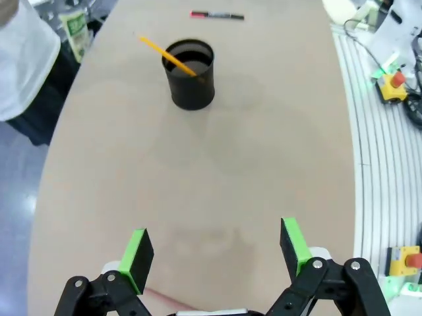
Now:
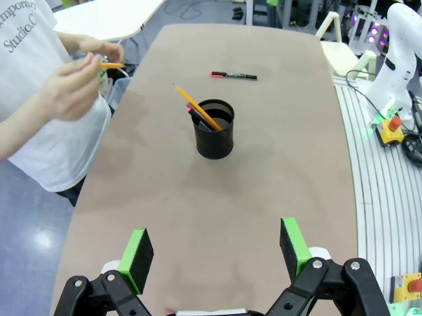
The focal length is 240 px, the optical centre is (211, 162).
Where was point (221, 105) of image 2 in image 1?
[199, 45]
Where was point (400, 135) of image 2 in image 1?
[402, 93]
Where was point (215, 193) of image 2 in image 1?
[194, 149]
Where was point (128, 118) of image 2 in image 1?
[97, 68]
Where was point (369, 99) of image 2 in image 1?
[369, 50]
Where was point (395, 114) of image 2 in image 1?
[398, 70]
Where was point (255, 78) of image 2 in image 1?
[242, 18]
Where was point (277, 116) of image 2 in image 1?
[267, 61]
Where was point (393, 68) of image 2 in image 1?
[399, 22]
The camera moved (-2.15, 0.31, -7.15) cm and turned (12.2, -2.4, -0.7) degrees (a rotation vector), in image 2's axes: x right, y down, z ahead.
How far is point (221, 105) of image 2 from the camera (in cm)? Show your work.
Match in image 1: (199, 45)
Lens distortion: too large to triangulate
Estimated depth: about 47.3 cm
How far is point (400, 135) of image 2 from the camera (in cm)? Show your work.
Match in image 1: (402, 93)
Lens distortion: too large to triangulate
Estimated depth: about 61.0 cm
